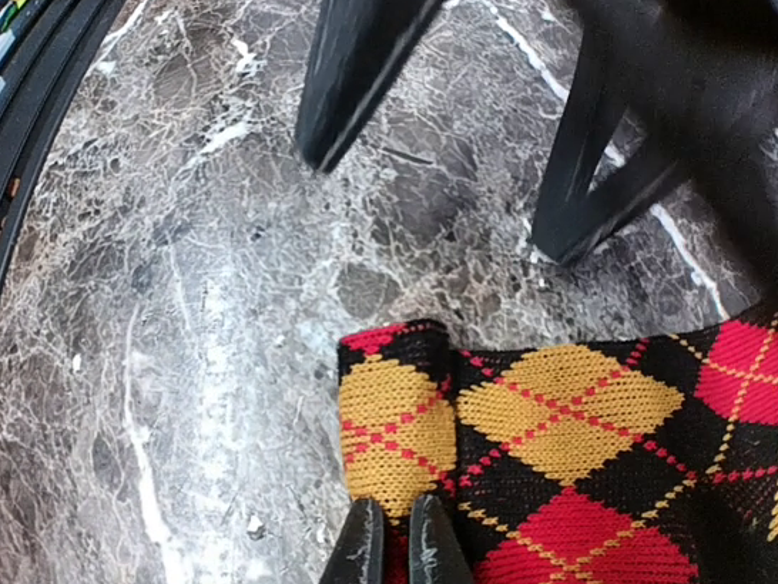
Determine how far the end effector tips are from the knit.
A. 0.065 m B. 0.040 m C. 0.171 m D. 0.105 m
A. 0.065 m
